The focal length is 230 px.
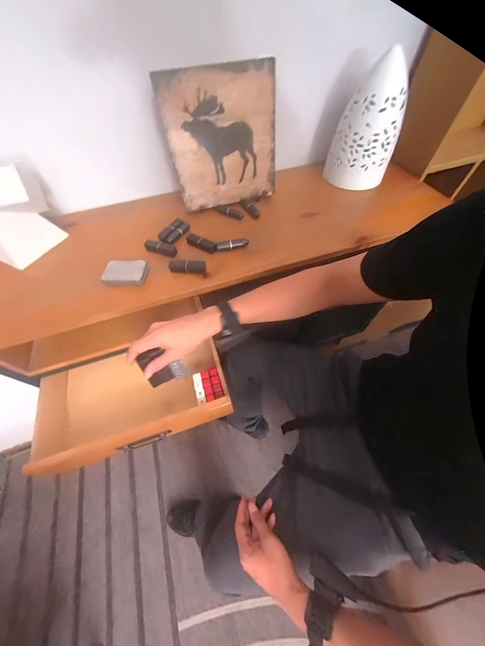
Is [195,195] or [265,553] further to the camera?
[195,195]

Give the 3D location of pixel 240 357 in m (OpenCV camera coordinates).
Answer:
(-0.007, 0.112, 0.740)

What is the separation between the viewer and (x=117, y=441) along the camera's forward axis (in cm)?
52.4

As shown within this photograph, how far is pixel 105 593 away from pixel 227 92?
160.7 cm

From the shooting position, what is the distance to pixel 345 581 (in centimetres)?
35.9

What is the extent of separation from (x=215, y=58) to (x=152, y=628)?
6.214 feet

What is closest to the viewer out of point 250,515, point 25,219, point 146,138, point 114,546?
point 250,515

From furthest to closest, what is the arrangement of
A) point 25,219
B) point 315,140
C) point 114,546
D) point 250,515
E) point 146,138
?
point 114,546, point 315,140, point 146,138, point 25,219, point 250,515

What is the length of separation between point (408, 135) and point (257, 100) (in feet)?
1.428

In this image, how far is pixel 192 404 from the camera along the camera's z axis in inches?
28.85

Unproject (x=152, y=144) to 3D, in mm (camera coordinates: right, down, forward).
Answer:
(-286, -571, 725)

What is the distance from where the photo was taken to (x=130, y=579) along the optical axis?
889mm

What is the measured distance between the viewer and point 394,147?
622 mm

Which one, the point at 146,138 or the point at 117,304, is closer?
the point at 117,304

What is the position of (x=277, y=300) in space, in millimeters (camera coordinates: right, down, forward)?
(67, -43, 431)

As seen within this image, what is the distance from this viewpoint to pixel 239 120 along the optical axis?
51.9 cm

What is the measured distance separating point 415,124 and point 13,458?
1.968 m

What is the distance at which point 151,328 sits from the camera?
1.344 feet

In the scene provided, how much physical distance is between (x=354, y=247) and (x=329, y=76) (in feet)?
1.285

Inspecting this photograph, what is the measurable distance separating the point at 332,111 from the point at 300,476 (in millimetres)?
1000

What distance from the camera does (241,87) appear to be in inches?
18.81

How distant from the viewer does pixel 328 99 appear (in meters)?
0.618
